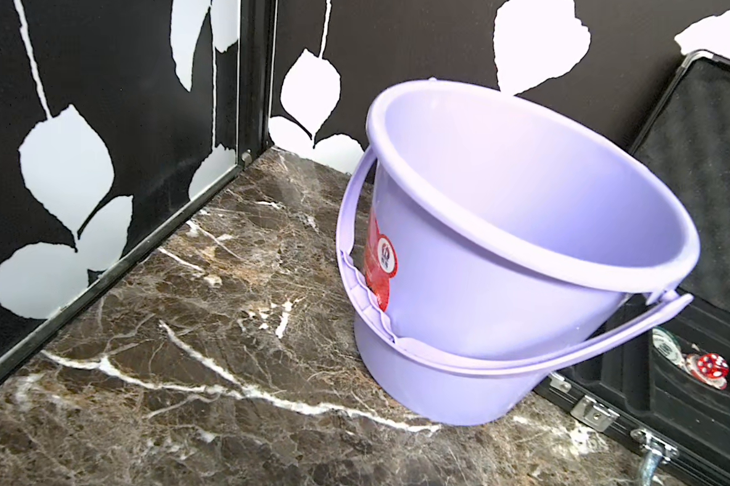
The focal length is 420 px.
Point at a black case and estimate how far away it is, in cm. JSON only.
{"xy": [620, 401], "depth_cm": 33.1}
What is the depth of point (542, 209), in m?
0.344
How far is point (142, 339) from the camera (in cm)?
30.3
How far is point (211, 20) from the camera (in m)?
0.426
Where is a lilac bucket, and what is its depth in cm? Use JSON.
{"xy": [526, 226], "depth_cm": 35.6}
